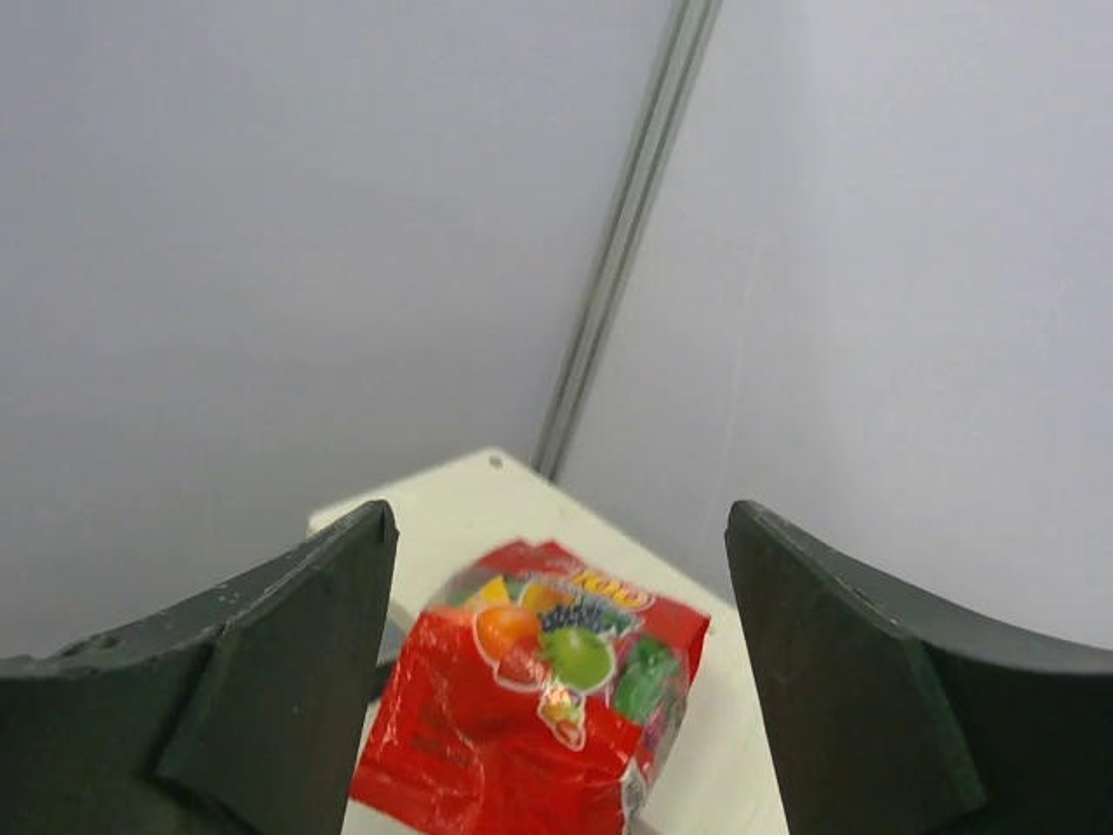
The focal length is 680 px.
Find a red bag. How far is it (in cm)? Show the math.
Pixel: (531, 712)
Opposite edges: (403, 652), (663, 759)
Size in pixels = sqrt((663 - 403)^2 + (759 - 652)^2) = 281 px
Physical size: about 14.0 cm
Distance from the camera = focal length * physical size / size in pixels = 680 * 14.0 / 281 = 33.9 cm
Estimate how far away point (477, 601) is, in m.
0.37
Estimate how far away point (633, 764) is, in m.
0.31
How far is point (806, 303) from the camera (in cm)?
59.2
